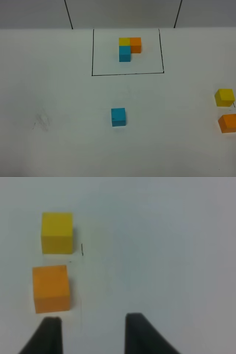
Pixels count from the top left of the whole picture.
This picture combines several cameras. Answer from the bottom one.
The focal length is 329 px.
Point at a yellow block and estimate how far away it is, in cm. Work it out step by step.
Pixel: (57, 232)
Edge pixels: (57, 213), (57, 254)
Apparent size = 254 - 213 = 41 px
Real size ≈ 5.2 cm
Distance = focal length × real size / apparent size = 329 × 5.2 / 41 = 41.7 cm
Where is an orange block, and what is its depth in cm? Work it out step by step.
Pixel: (50, 288)
Edge pixels: (49, 265), (53, 312)
Apparent size = √((53 - 49)² + (312 - 265)²) = 47 px
Real size ≈ 5.2 cm
Distance = focal length × real size / apparent size = 329 × 5.2 / 47 = 36.4 cm
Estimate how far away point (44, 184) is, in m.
0.504
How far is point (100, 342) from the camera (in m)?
0.355
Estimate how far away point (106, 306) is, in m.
0.383
